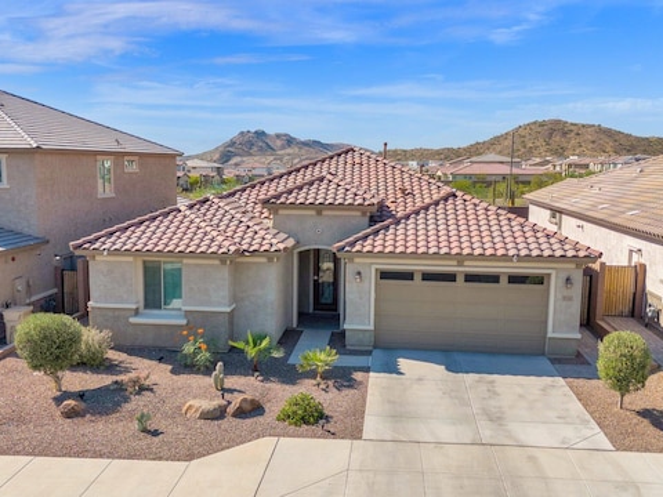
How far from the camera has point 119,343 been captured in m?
16.0

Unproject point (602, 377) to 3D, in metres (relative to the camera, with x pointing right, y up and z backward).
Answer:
(5.21, -2.48, -11.99)

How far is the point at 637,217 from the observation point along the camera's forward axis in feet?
67.7

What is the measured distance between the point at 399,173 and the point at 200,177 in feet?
160

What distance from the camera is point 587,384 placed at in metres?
13.7

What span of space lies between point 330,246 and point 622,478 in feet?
31.9

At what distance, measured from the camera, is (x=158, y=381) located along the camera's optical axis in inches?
530

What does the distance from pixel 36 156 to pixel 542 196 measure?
2594 centimetres

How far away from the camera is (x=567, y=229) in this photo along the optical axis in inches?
1132

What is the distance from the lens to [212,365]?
1449 cm

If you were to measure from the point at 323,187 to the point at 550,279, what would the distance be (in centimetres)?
669

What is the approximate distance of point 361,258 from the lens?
15.5 m

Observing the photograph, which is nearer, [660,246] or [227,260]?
[227,260]

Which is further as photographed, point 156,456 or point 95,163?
point 95,163

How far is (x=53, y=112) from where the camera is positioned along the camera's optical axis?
24.6 m

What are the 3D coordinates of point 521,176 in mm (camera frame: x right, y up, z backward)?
(18842, 7201, -61818)

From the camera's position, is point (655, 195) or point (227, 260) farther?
point (655, 195)

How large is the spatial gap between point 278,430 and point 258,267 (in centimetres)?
571

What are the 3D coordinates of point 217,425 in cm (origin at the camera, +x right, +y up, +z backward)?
(-207, -322, -1120)

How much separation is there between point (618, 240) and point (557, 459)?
13610 millimetres

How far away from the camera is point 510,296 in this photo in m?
15.6

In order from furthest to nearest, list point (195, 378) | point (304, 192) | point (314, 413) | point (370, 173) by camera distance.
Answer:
point (370, 173) > point (304, 192) > point (195, 378) > point (314, 413)

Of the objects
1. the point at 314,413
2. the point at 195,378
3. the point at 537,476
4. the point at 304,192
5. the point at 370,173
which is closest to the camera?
the point at 537,476
